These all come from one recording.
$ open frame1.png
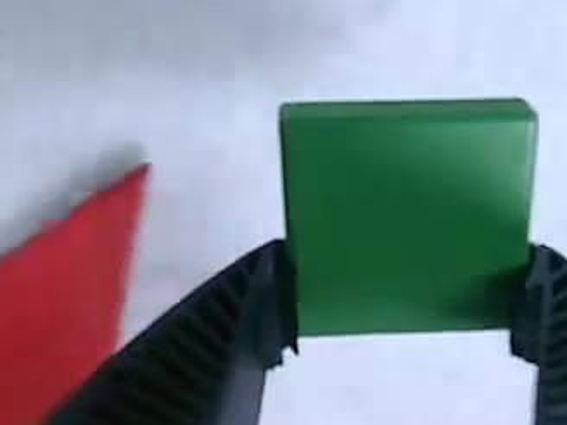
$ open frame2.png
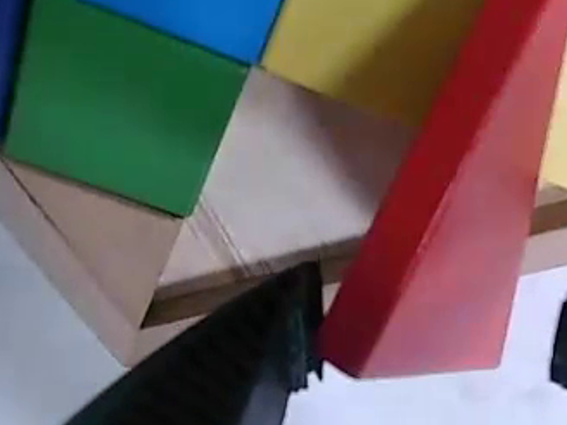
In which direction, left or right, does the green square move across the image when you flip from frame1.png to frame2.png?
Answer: left
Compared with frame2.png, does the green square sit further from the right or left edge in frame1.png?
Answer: left
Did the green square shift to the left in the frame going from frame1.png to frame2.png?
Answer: yes
